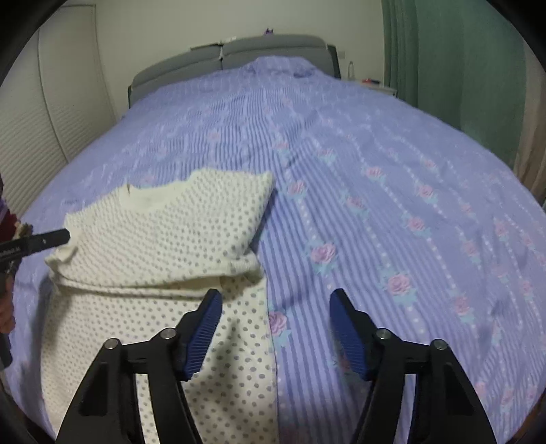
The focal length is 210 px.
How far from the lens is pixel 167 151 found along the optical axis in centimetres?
29.7

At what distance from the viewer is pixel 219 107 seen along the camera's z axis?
1.448 feet

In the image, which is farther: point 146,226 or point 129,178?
point 129,178

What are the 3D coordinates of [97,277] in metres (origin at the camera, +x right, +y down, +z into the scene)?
(-0.169, 0.040, 0.143)

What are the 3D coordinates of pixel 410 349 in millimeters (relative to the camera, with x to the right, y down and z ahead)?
(55, 46, 63)

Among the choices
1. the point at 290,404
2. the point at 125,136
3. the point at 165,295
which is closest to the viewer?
the point at 290,404

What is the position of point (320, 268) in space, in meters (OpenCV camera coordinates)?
(0.035, 0.026, 0.160)

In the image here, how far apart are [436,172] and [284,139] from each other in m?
0.216

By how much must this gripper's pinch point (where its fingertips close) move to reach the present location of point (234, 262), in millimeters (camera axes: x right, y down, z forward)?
(-29, -17, 13)

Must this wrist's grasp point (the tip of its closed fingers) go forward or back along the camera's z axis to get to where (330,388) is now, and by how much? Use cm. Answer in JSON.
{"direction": "back", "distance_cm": 2.6}

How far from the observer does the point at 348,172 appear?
21.8 centimetres

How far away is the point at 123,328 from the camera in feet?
0.422

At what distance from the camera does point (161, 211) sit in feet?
0.640

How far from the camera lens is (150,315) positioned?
138 millimetres

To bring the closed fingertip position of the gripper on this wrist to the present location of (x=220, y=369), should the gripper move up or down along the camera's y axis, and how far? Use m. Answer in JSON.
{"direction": "down", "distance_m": 0.052}

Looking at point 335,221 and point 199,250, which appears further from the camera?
point 335,221

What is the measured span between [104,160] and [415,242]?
1.959 ft

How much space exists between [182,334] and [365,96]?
683 millimetres

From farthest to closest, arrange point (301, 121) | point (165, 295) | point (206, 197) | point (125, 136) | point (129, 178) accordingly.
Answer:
point (125, 136)
point (301, 121)
point (129, 178)
point (206, 197)
point (165, 295)

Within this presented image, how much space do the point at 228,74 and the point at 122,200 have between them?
1390mm

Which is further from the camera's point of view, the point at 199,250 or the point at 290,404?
the point at 199,250

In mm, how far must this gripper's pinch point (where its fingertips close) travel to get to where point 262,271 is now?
33

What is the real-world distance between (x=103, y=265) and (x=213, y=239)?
4.76 inches

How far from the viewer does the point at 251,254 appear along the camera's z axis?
6.21 inches

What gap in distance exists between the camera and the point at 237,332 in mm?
132

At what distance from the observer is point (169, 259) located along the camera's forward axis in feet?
0.498

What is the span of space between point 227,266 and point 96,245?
0.168 m
